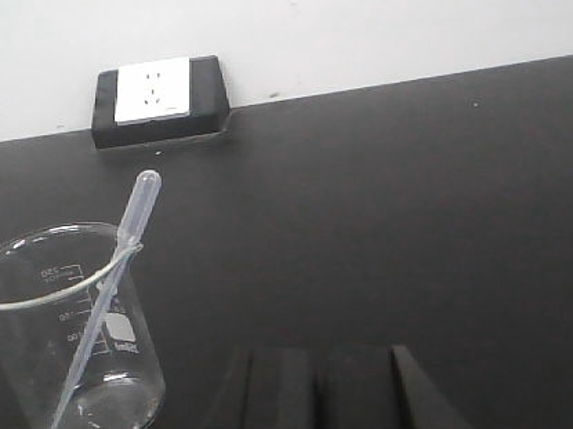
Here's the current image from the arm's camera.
Prompt: Estimate the camera's range to the plastic dropper pipette at (x=105, y=287). Give it in m. Answer in a sentence.
Response: The estimated depth of the plastic dropper pipette at (x=105, y=287) from the camera is 0.319 m.

Prompt: So how far away from us is the matte black bench at (x=500, y=213) in this picture? Give it in m. Answer in a sentence.
Response: The distance from the camera to the matte black bench at (x=500, y=213) is 0.492 m.

Prompt: Along the viewing direction, how far away is the spot at pixel (x=544, y=123)? Give it in m. Answer in a sentence.
Response: The depth of the spot at pixel (x=544, y=123) is 0.632 m.

